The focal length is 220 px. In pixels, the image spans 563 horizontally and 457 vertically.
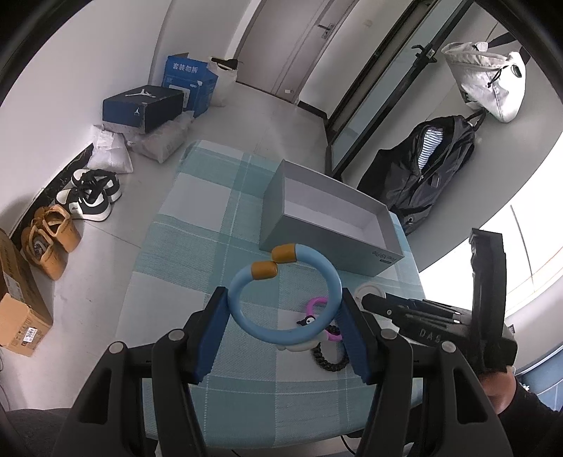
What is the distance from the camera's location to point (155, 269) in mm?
175

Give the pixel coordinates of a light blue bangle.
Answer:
(327, 278)

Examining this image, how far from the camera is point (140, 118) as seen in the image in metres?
0.601

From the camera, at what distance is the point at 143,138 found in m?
0.685

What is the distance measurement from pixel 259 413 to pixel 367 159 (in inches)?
41.85

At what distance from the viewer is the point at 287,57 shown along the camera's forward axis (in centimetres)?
165.5

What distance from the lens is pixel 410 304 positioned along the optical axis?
8.08 inches

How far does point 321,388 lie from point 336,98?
2498 mm

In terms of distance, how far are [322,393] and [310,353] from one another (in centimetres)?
4.6

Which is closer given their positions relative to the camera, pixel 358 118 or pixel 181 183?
pixel 181 183

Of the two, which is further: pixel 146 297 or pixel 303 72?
pixel 303 72

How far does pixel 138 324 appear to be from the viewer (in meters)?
0.141

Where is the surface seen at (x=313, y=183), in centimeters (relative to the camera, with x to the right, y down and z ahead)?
(4.3, -7.6, 28.1)

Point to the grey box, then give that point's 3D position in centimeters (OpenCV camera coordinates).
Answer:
[317,242], at (3.8, 0.3, 22.8)

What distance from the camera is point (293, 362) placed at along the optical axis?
184mm

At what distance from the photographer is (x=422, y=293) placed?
0.331 metres

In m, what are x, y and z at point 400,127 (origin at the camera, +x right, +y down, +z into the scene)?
(0.536, -0.506, 0.770)

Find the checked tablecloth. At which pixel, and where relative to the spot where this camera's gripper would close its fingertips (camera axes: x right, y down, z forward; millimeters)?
(197, 246), offset (-84, -28, 78)

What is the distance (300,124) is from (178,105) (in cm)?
119.4

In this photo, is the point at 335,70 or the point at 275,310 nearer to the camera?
the point at 275,310
